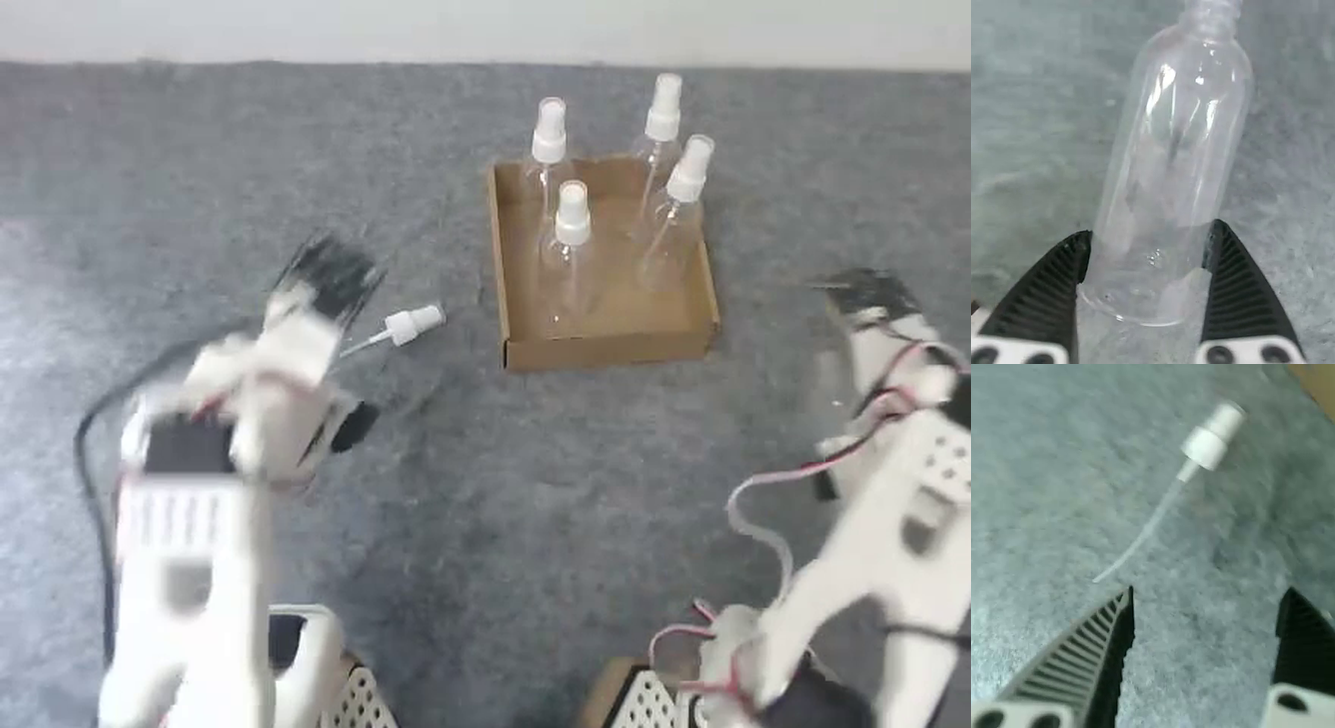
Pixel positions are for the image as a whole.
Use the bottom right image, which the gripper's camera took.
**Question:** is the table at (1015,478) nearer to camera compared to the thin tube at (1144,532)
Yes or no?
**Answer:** no

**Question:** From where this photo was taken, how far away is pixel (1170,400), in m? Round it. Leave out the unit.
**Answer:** 0.25

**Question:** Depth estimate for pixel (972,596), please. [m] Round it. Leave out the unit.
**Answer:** 0.28

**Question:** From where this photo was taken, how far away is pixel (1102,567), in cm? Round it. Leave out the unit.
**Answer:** 25

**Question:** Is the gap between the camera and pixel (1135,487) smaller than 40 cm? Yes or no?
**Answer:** yes

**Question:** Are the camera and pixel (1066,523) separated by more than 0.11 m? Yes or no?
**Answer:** yes

